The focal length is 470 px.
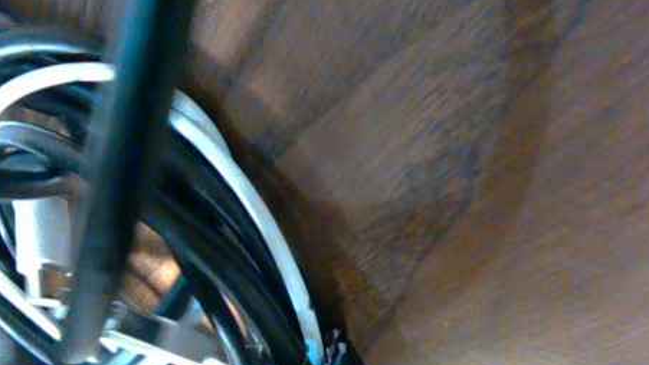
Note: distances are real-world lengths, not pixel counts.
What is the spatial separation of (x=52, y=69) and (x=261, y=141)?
0.151 ft

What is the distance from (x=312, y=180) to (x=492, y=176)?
0.03 metres

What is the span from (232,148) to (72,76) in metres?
0.04

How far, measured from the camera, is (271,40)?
0.227 feet

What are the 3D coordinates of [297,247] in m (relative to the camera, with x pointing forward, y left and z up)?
(0.086, 0.005, -0.012)

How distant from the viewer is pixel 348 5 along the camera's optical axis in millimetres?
61

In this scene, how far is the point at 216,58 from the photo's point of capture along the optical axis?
0.08 meters

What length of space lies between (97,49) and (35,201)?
0.04 metres

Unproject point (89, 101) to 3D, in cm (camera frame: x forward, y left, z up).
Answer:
(9.0, 4.6, 1.6)

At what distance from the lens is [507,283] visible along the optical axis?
0.219 feet

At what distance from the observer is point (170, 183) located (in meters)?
0.09

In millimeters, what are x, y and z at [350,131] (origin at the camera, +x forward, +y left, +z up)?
(69, -4, 7)

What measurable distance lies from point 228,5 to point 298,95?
0.67 inches

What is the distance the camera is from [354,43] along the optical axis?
6.3cm

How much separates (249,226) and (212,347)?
0.114 ft

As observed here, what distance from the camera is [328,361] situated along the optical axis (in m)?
0.08

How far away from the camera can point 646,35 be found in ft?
0.15

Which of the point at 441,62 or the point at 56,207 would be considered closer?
the point at 441,62

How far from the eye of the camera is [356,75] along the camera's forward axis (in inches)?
2.55

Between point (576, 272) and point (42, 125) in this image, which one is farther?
point (42, 125)

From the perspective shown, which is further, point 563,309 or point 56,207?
point 56,207
